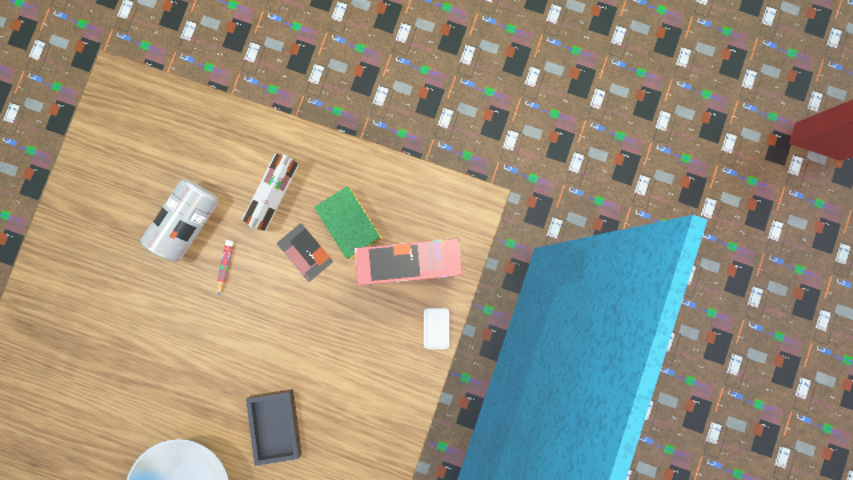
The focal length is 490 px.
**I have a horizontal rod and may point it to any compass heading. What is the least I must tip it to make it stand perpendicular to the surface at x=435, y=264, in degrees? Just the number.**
90

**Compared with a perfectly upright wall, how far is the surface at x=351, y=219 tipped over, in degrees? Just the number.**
90

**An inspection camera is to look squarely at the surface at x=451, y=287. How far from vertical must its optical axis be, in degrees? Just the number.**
0

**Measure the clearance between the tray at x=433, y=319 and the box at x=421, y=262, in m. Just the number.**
0.052

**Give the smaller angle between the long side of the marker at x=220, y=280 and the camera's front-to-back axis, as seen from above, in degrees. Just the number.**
13

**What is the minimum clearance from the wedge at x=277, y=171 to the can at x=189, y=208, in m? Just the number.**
0.044

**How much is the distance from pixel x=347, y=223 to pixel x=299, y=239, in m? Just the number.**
0.095

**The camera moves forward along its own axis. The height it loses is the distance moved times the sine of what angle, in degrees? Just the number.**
86

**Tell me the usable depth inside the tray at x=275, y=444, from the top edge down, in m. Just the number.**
0.015

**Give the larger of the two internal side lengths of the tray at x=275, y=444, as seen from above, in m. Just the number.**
0.091

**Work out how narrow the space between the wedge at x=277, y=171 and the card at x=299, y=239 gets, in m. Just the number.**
0.028

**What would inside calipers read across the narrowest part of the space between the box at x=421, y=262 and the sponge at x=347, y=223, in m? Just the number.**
0.012

